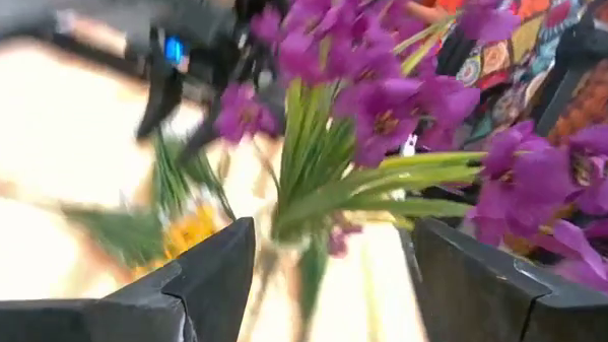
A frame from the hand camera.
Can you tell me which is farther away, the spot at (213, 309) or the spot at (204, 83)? spot at (204, 83)
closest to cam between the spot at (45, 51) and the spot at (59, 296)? spot at (59, 296)
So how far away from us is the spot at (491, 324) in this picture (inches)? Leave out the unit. 2.7
